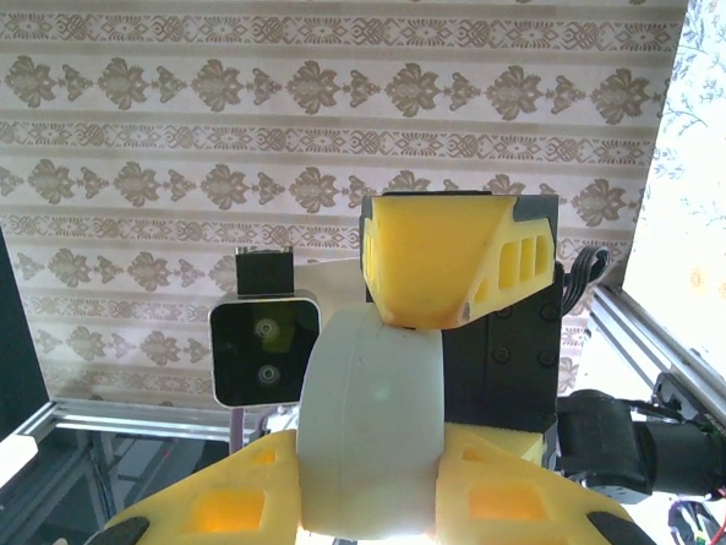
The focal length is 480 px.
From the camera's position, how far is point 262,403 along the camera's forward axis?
0.181 metres

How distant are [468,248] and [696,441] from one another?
0.441 metres

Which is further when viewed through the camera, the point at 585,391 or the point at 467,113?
the point at 467,113

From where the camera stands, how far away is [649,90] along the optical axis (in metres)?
0.618

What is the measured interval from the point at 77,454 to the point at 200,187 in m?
3.283

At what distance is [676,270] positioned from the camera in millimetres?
507

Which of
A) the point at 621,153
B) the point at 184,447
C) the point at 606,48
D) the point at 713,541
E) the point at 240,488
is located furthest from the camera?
the point at 184,447

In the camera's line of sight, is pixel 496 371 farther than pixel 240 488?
Yes

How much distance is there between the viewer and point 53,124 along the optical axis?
2.282 ft

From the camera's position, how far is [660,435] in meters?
0.416

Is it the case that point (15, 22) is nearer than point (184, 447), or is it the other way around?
point (15, 22)

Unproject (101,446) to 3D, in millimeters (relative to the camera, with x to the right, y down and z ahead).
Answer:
(-1889, 1254, 3396)

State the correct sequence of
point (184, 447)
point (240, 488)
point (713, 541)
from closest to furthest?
point (240, 488), point (713, 541), point (184, 447)

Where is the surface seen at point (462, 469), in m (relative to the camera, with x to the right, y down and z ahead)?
(0.016, 0.031, 0.075)

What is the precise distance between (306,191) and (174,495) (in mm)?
655

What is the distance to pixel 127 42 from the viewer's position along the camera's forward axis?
2.129ft

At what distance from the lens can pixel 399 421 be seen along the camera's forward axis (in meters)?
0.088

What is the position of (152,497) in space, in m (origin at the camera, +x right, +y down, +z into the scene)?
(-0.030, 0.032, 0.067)

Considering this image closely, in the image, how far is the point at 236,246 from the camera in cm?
74.4

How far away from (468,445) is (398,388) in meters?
0.016

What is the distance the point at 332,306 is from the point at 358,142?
1.726ft

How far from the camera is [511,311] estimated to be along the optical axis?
16.2 cm

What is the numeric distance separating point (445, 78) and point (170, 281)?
0.520 meters
